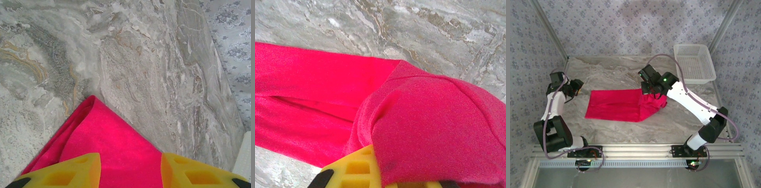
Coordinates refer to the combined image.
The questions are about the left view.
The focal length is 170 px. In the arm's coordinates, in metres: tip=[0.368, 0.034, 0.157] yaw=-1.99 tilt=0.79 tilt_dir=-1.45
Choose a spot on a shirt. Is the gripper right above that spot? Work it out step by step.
Shirt: pixel (117, 141)
Spot straight below the gripper: (53, 121)
Gap right in the image ~ 0.092 m
Gap up in the image ~ -0.042 m
Image right, in the arm's axes = (cos(yaw), sin(yaw)) = (cos(-1.99), sin(-1.99)) = (-0.407, -0.913)
Image up, in the arm's axes = (-sin(yaw), cos(yaw)) = (0.913, -0.407)
Move = gap right * image right + gap up * image up = 0.092 * (-0.407, -0.913) + (-0.042) * (0.913, -0.407) = (-0.076, -0.067) m
New position = tip + move = (0.368, 0.034) + (-0.076, -0.067) = (0.292, -0.033) m
Length of the move = sqrt((-0.076)**2 + (-0.067)**2) = 0.101 m
Lined up (within 0.02 m)? 0.101 >= 0.02, so no
